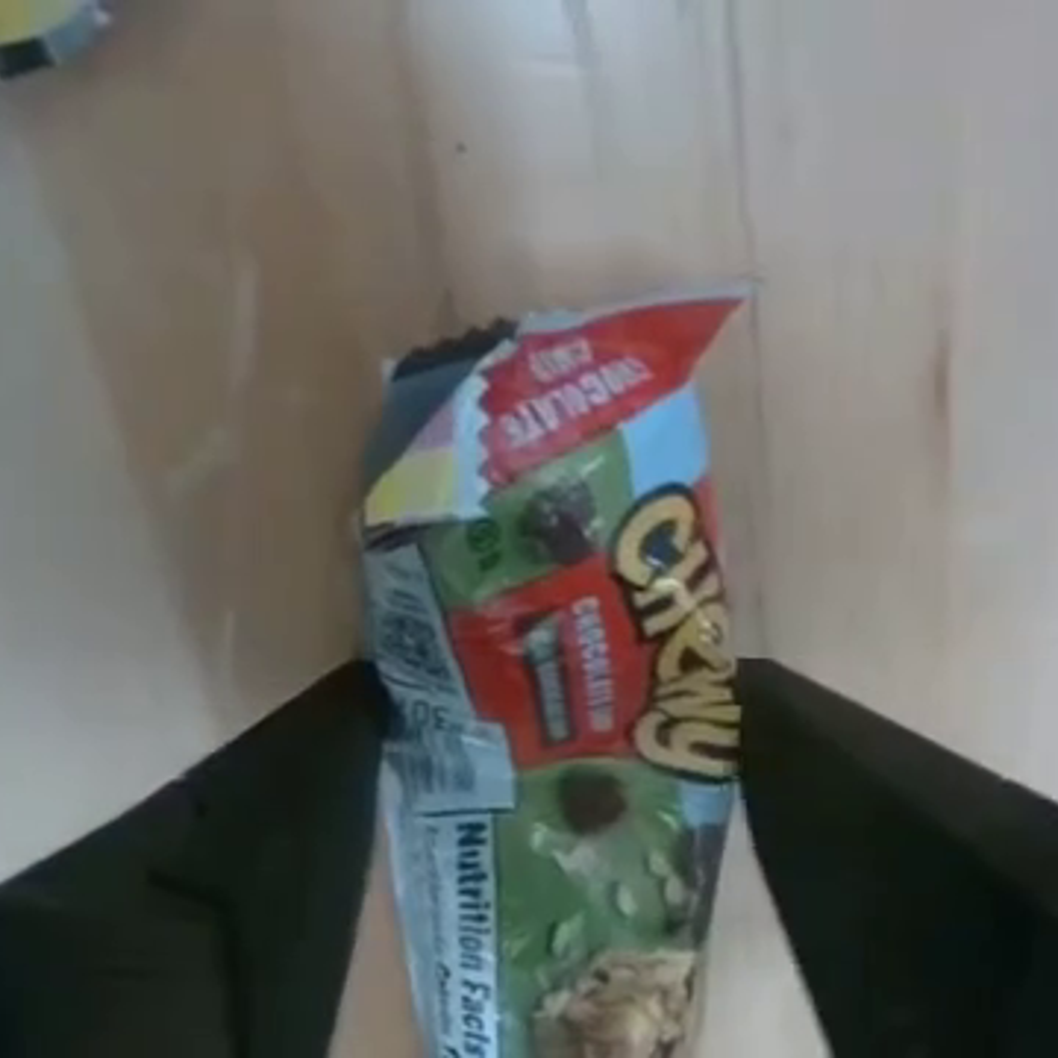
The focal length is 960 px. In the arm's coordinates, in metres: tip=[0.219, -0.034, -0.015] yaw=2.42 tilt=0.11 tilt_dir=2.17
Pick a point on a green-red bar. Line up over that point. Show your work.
Green-red bar: pixel (551, 768)
Where the gripper would land: (561, 697)
Gap right in the picture: about -0.004 m
Gap up in the picture: about 0.000 m
Picture right, in the arm's axes = (cos(yaw), sin(yaw)) = (cos(2.42), sin(2.42)) = (-0.751, 0.661)
Picture up, in the arm's axes = (-sin(yaw), cos(yaw)) = (-0.661, -0.751)
Move = gap right * picture right + gap up * picture up = -0.004 * (-0.751, 0.661) + 0.000 * (-0.661, -0.751) = (0.003, -0.003) m
New position = tip + move = (0.219, -0.034) + (0.003, -0.003) = (0.222, -0.037) m
Distance to move = sqrt(0.003^2 + (-0.003)^2) = 0.004 m
Lined up before the move (within 0.02 m)? 0.004 < 0.02, so yes
